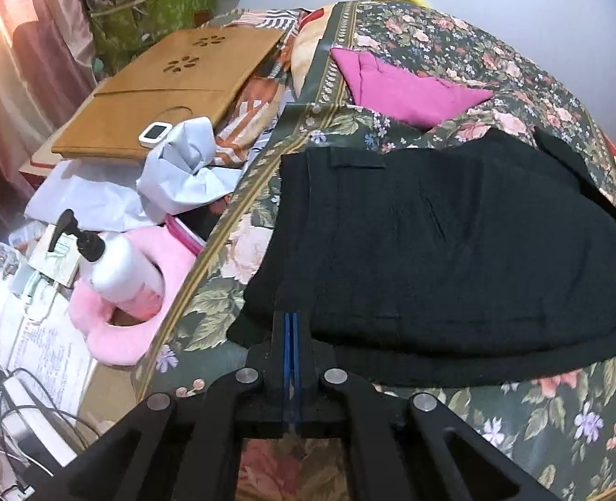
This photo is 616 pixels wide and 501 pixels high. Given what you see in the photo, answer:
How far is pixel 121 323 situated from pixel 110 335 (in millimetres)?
30

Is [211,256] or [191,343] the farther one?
[211,256]

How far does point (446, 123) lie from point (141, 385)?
1.427 ft

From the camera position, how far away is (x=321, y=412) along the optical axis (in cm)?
6.9

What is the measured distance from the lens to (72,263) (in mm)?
332

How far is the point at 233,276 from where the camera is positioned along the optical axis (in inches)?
7.58

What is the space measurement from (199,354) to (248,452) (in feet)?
0.22

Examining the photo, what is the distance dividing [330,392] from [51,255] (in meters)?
0.51

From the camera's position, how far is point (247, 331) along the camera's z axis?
16.2cm

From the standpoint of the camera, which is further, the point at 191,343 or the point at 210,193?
the point at 210,193

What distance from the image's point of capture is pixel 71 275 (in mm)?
323

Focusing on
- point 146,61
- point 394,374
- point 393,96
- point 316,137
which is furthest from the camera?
point 146,61

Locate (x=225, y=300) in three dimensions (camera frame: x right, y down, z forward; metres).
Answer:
(-0.054, 0.033, 0.181)

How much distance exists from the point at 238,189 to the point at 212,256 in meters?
0.08

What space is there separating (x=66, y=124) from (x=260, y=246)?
86.1cm

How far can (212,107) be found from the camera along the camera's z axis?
1.228 ft

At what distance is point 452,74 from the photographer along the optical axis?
1.588 ft

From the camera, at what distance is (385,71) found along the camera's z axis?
1.296 feet

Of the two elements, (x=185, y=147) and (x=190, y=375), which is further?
(x=185, y=147)

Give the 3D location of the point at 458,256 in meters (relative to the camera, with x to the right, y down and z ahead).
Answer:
(0.088, 0.003, 0.150)

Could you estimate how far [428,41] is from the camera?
48.9 centimetres

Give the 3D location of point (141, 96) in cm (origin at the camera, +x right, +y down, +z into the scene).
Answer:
(-29.3, -27.6, 39.0)

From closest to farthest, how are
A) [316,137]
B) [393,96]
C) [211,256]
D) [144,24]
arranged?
[211,256]
[316,137]
[393,96]
[144,24]
